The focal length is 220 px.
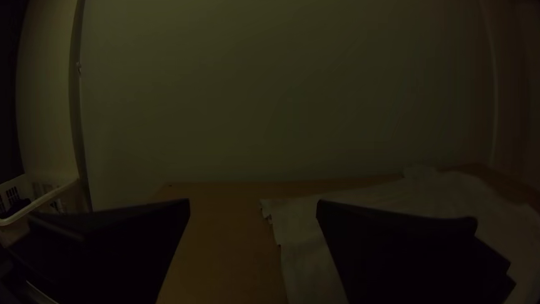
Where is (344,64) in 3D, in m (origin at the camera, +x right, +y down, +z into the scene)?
(0.205, -0.236, 0.531)

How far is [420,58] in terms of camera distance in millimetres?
529

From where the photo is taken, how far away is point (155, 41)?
1.601 ft

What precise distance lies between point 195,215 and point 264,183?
0.212 metres

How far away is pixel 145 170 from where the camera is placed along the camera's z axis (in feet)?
1.890

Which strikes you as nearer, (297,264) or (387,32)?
(297,264)

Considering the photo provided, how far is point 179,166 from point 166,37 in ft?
1.218

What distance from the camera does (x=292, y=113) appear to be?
1.838 feet

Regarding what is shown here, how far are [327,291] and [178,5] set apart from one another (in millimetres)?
703

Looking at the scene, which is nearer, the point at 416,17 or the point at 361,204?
the point at 361,204

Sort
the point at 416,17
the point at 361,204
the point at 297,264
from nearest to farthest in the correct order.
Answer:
the point at 297,264, the point at 361,204, the point at 416,17

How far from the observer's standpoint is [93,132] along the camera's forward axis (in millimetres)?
538

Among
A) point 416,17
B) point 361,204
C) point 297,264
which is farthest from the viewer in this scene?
point 416,17

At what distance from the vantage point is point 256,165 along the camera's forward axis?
59.1 cm

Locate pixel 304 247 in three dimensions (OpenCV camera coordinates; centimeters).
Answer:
(5.2, 13.9, 29.4)

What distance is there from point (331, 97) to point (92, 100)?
0.739 m

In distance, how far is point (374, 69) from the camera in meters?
0.537

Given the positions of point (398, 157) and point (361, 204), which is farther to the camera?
point (398, 157)

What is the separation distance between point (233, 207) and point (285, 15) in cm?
48.9

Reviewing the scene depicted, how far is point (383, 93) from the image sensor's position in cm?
55.7

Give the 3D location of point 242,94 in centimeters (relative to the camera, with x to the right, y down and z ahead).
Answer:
(-7.0, -14.8, 54.1)

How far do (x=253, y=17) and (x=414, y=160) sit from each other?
670 millimetres

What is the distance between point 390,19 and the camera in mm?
493
